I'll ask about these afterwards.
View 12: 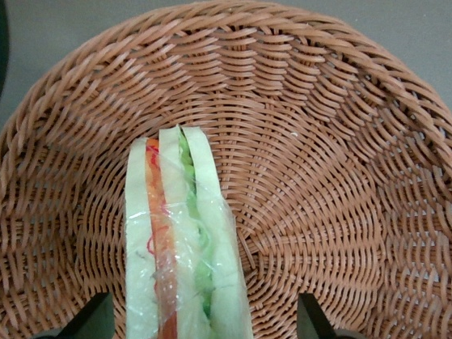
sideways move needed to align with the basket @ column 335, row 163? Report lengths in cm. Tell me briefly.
From here, 8.1 centimeters to the right.

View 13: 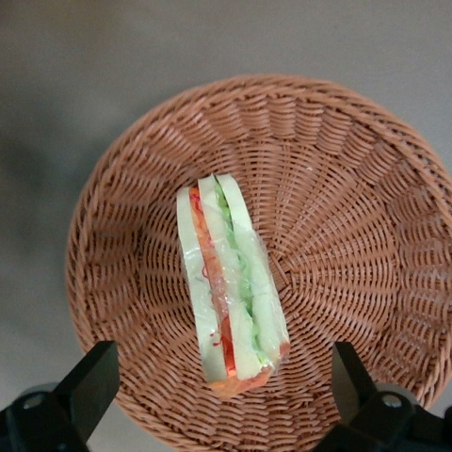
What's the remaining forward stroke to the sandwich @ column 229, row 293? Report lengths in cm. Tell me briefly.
5.0 centimeters along the approach axis.

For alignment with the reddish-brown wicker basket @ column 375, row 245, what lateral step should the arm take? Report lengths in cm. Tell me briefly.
10.7 centimeters to the right, roughly.

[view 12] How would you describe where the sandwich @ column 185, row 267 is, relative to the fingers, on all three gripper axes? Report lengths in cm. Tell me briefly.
0.7 centimeters to the left, 2.9 centimeters up and 2.9 centimeters back, gripper frame.

